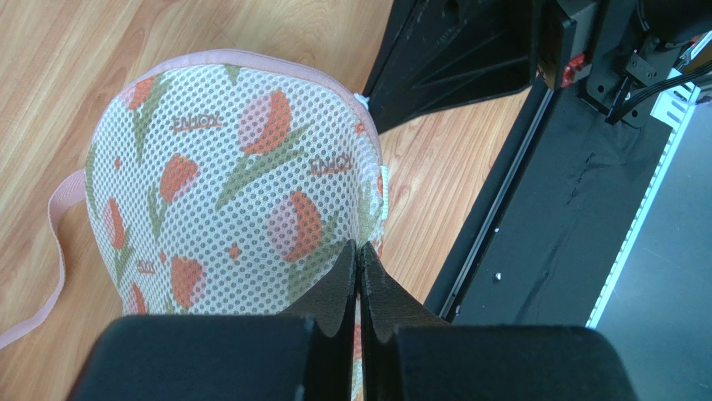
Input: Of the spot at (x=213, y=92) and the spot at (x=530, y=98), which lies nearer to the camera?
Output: It looks like the spot at (x=213, y=92) is nearer.
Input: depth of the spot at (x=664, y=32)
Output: Looks like 294 millimeters.
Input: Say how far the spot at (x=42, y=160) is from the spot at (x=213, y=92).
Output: Somewhere around 155 millimeters.
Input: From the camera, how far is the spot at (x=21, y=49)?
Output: I'd estimate 219 millimeters.
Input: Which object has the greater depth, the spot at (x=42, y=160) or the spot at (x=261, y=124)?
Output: The spot at (x=42, y=160) is deeper.
